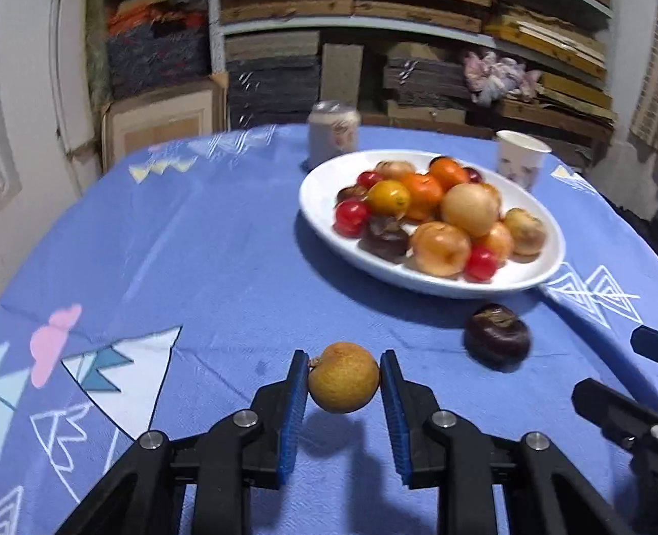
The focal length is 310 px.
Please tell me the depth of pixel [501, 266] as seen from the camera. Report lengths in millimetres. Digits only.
238

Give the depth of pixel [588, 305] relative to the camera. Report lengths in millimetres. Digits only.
208

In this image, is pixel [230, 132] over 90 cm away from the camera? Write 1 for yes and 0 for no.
0

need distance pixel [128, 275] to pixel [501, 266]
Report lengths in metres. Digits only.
0.331

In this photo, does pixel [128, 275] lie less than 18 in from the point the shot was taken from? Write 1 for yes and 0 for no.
1

